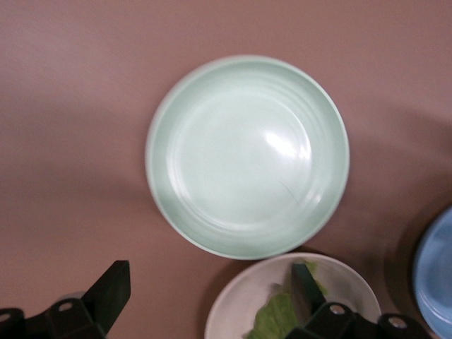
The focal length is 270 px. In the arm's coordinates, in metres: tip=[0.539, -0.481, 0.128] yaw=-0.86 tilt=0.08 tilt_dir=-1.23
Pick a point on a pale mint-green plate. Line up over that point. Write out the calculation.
Pale mint-green plate: at (248, 158)
Where the gripper would land: (209, 217)
Error right in the image: about 0.043 m
Error up in the image: about 0.061 m
Image right, in the arm's axes = (cos(yaw), sin(yaw)) = (cos(-0.86), sin(-0.86)) = (0.652, -0.758)
Image up, in the arm's axes = (-sin(yaw), cos(yaw)) = (0.758, 0.652)
Move = error right * image right + error up * image up = 0.043 * (0.652, -0.758) + 0.061 * (0.758, 0.652) = (0.074, 0.007) m
New position = tip + move = (0.539, -0.481) + (0.074, 0.007) = (0.613, -0.474) m
Distance to move = sqrt(0.074^2 + 0.007^2) = 0.074 m
Already lined up (within 0.02 m)? 0.074 >= 0.02, so no
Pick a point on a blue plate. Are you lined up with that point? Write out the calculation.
Blue plate: at (432, 272)
Where the gripper would land: (209, 217)
Error right in the image: about 0.259 m
Error up in the image: about -0.078 m
Image right, in the arm's axes = (cos(yaw), sin(yaw)) = (cos(-0.86), sin(-0.86)) = (0.652, -0.758)
Image up, in the arm's axes = (-sin(yaw), cos(yaw)) = (0.758, 0.652)
Move = error right * image right + error up * image up = 0.259 * (0.652, -0.758) + (-0.078) * (0.758, 0.652) = (0.110, -0.247) m
New position = tip + move = (0.539, -0.481) + (0.110, -0.247) = (0.649, -0.728) m
Distance to move = sqrt(0.110^2 + (-0.247)^2) = 0.270 m
Lined up (within 0.02 m)? 0.270 >= 0.02, so no
